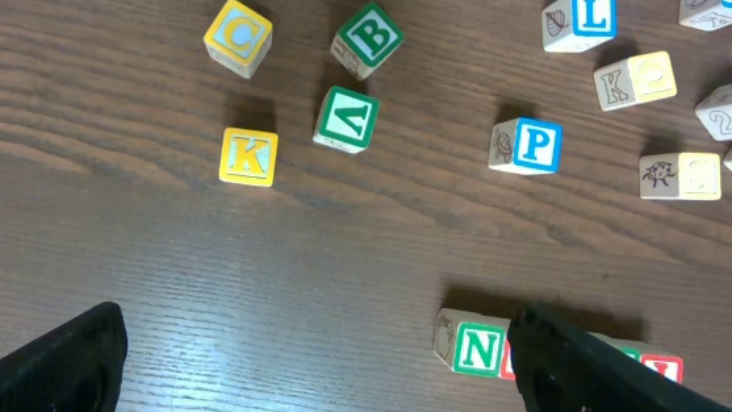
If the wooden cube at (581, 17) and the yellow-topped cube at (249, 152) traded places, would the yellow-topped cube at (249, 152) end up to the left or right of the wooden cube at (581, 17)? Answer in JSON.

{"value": "right"}

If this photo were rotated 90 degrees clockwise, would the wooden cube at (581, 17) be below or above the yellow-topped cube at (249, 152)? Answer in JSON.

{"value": "below"}

